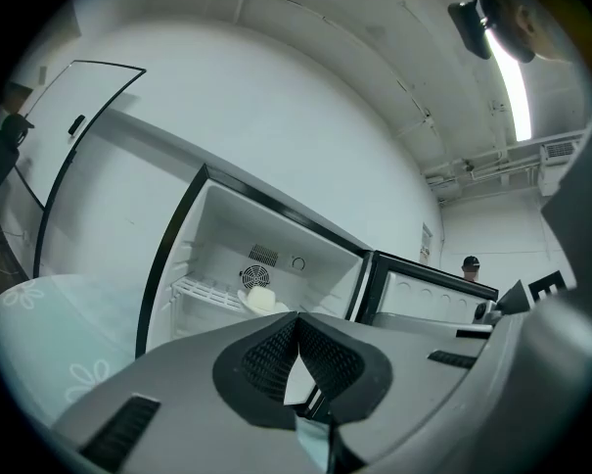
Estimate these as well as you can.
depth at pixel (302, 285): 49.4 centimetres.
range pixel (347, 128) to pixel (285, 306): 135.8 centimetres.
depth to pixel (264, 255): 45.4 centimetres.
